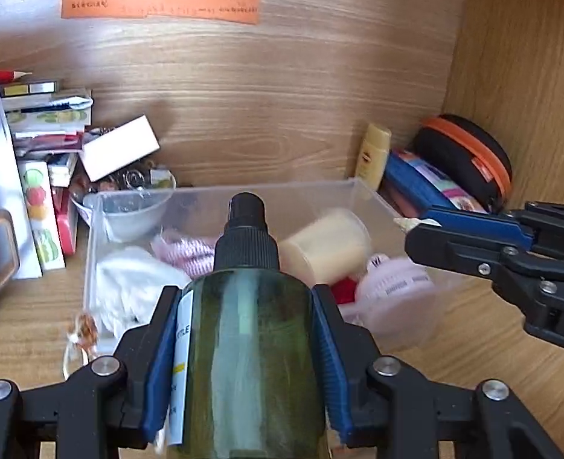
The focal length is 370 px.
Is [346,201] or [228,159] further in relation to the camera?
[228,159]

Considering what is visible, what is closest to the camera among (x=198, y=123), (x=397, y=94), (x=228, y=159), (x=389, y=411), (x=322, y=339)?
(x=389, y=411)

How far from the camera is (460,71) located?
475mm

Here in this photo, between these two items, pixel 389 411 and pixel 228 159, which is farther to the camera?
pixel 228 159

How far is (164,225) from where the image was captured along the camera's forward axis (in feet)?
1.090

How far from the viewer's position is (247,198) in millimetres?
137

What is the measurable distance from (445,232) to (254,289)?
3.78 inches

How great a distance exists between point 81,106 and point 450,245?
29.4 centimetres

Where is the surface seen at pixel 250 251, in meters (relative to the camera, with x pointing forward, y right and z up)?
(0.113, -0.010, -0.007)

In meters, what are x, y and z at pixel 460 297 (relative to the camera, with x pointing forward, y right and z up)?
(0.362, 0.192, -0.075)

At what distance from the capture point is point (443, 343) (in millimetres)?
305

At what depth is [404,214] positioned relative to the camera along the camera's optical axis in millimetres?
489

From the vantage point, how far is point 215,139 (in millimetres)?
416

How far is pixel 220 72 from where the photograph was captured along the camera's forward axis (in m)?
0.375

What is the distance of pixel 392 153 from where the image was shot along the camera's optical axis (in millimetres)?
490

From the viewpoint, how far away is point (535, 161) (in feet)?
1.280

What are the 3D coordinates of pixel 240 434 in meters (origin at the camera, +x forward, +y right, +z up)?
(0.069, -0.008, -0.043)

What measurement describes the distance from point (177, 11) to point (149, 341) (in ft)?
1.131

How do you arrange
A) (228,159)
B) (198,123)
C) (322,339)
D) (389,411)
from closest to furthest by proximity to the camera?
(389,411), (322,339), (198,123), (228,159)

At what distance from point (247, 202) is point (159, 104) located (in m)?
0.289

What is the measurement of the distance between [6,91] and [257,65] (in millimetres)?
267

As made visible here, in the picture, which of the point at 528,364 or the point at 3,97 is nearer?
the point at 3,97

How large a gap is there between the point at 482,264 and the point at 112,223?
0.287 metres
